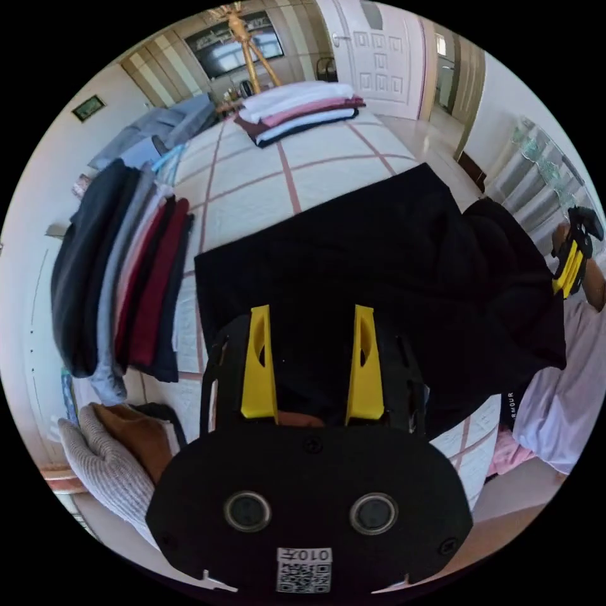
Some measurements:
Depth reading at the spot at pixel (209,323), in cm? about 23.7 centimetres
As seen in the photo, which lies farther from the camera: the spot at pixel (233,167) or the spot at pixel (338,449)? the spot at pixel (233,167)
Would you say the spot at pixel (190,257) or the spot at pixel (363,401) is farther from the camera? the spot at pixel (190,257)
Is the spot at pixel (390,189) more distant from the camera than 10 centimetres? yep
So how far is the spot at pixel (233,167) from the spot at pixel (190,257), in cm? about 26.3 centimetres
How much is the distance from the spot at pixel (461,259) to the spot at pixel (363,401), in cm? about 27.2 centimetres
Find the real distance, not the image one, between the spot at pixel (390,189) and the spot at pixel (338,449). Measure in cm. about 33.3 centimetres
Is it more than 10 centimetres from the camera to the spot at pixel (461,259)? yep
